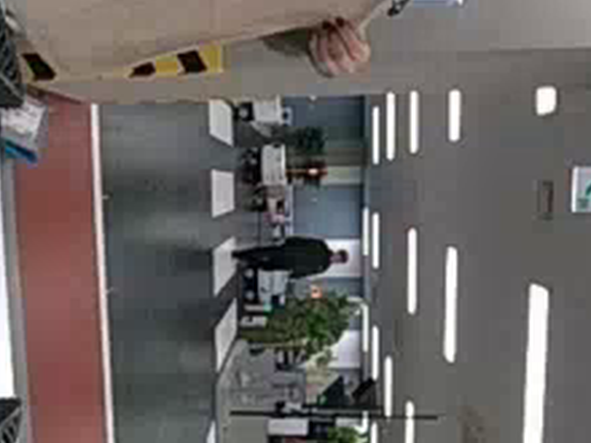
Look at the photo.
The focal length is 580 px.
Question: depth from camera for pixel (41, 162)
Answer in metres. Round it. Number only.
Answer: 2.4

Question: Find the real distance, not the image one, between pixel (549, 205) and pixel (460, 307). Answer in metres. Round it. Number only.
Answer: 2.5

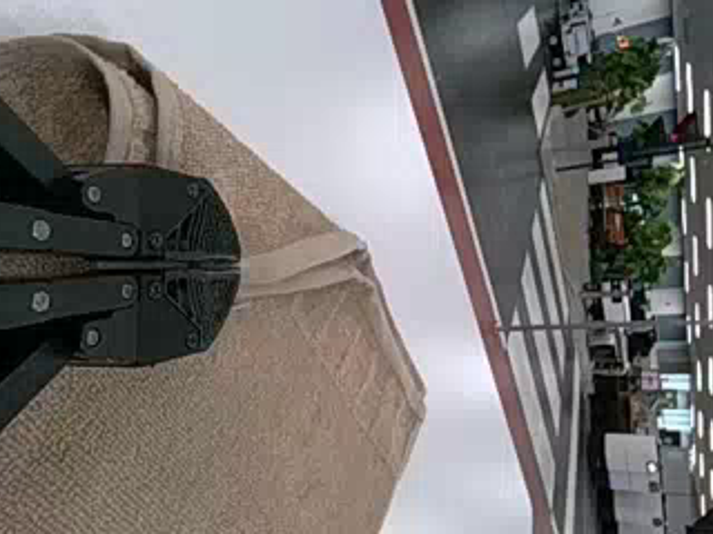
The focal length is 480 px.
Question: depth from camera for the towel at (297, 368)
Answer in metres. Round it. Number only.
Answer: 0.3

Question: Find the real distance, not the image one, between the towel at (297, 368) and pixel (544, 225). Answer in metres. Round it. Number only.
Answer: 6.2

